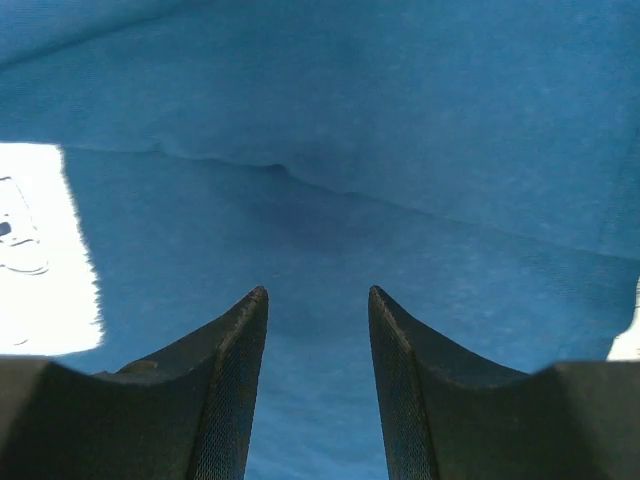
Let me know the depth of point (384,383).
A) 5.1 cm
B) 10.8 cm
B
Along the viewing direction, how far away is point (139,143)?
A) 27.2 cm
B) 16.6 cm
B
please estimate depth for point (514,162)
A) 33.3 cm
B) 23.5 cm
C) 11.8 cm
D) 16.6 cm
D
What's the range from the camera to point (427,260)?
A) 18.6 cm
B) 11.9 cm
A
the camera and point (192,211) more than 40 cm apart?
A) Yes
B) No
B
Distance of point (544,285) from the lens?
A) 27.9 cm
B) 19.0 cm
B
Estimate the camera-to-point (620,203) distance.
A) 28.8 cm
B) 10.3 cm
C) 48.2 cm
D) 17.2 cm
D
